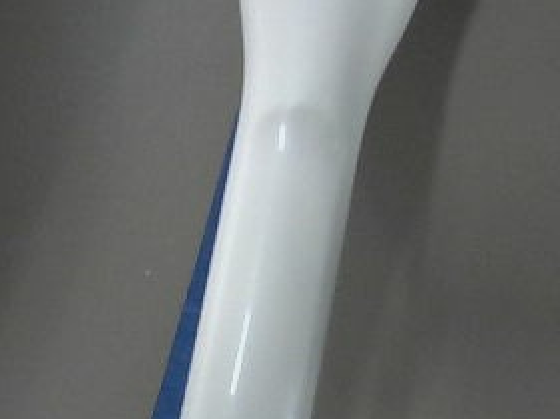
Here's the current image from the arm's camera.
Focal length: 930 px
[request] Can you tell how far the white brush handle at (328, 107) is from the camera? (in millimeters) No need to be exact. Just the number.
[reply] 170
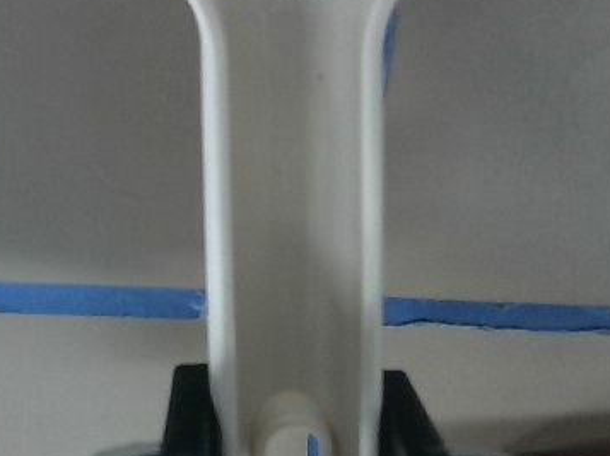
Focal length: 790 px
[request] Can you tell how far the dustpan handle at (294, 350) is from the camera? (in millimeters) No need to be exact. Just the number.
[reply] 147
